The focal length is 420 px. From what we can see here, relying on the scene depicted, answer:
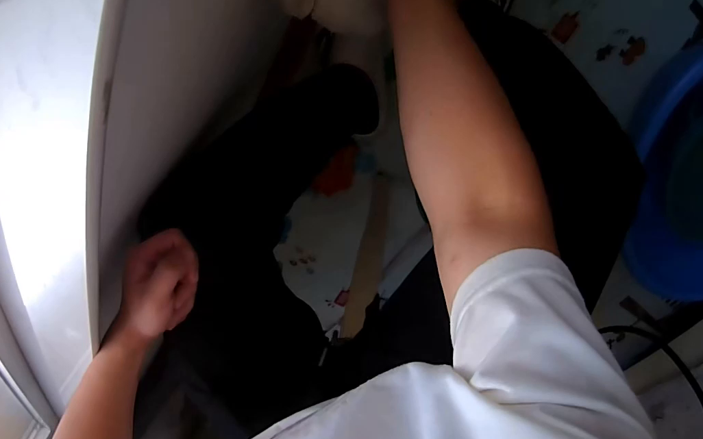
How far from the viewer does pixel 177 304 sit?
338 mm

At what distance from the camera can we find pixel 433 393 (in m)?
0.212

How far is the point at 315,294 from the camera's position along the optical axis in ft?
3.608

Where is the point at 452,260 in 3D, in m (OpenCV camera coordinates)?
(0.064, 0.025, 0.258)

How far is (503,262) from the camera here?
0.224 metres

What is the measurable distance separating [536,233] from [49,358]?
701mm

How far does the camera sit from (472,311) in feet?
0.721

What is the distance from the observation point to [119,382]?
314 mm

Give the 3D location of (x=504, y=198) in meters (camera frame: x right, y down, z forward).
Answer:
(0.097, -0.013, 0.254)

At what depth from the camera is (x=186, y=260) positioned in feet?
1.070

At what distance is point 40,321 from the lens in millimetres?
458

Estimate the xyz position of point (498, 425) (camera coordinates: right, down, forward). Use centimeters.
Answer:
(7.0, 9.3, 16.7)

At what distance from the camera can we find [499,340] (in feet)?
0.643
